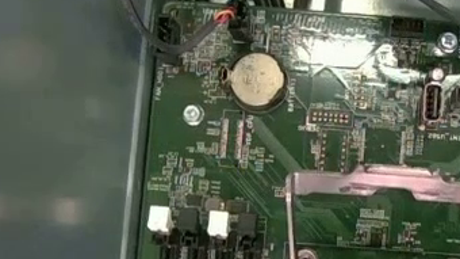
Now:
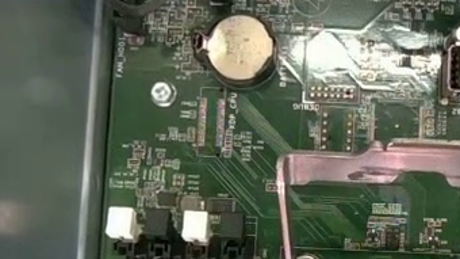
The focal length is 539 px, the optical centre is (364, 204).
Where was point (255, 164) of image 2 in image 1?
[266, 174]
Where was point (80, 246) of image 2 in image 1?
[124, 236]
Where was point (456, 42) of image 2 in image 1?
[431, 81]
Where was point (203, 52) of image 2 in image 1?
[227, 82]
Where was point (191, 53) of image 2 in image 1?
[217, 82]
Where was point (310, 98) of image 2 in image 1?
[312, 121]
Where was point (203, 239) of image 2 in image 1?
[224, 234]
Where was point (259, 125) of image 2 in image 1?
[270, 142]
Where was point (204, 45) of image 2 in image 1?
[228, 77]
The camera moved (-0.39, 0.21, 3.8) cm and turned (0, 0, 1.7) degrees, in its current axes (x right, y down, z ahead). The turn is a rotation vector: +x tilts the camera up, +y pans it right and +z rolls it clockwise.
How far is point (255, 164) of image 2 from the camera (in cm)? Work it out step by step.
In image 1: (266, 174)
Lens distortion: small
With the camera's turn undone = (266, 174) rotated by (0, 0, -1.7) degrees = (265, 177)
Parallax in y = 177 - 164 = 13 px
Pixels from centre = 177 - 204 = -27 px
Depth = (focal length · move down - pixels from centre · move ahead) / parallax = (539 · 0.21 - (-27) · 3.8) / 13 = (113.19 - (-102.6)) / 13 = 215.79 / 13 = 16.6 cm
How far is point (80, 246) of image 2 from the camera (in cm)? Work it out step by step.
In image 1: (124, 236)
Lens distortion: small
With the camera's turn undone = (124, 236) rotated by (0, 0, -1.7) degrees = (125, 243)
Parallax in x = 125 - 80 = 45 px
Pixels from centre = 125 - 364 = -239 px
Depth = (focal length · move right - pixels from centre · move ahead) / parallax = (539 · (-0.39) - (-239) · 3.8) / 45 = (-210.21 - (-908.2)) / 45 = 697.99 / 45 = 15.5 cm
